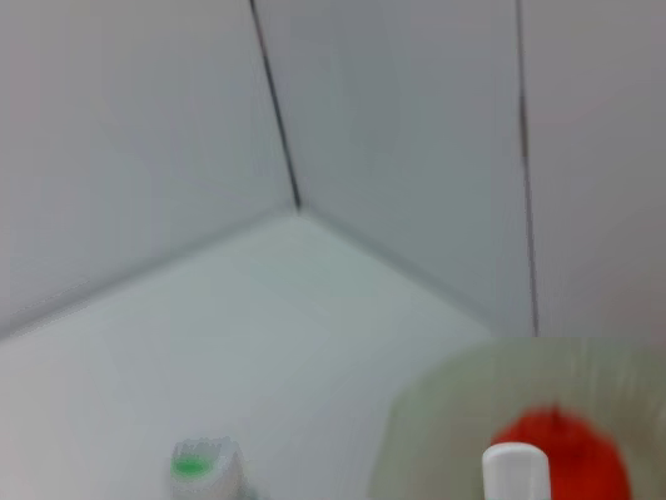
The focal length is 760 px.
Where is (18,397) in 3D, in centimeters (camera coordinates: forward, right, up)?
(68.8, -28.1, -13.2)

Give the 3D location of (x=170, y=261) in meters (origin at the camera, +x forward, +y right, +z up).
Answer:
(0.853, -0.182, -0.013)

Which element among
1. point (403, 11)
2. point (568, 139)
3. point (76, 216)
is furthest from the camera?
point (76, 216)

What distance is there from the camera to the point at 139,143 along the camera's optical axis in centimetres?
80.9

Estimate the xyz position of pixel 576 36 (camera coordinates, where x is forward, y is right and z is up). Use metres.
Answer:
(0.453, 0.145, 0.127)

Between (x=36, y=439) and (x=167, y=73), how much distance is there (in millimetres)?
383

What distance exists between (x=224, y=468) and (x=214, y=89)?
0.579 metres

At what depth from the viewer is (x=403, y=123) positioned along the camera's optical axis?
2.168ft

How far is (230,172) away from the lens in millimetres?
874

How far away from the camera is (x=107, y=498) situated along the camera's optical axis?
565mm

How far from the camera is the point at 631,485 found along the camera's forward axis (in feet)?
1.554

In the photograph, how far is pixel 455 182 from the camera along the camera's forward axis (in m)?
0.630

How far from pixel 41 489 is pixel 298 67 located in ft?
1.515

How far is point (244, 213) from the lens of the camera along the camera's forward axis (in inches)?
35.47

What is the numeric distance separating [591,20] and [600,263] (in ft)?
0.550

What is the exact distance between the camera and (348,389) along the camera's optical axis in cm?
61.4

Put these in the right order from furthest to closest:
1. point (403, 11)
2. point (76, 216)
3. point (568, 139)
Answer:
point (76, 216), point (403, 11), point (568, 139)

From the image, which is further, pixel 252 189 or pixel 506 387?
pixel 252 189

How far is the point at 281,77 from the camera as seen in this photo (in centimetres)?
83.4

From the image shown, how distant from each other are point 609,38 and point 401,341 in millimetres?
312

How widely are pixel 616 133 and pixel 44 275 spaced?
60.0 centimetres

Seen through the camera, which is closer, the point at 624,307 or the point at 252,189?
the point at 624,307

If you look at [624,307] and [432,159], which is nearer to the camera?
[624,307]
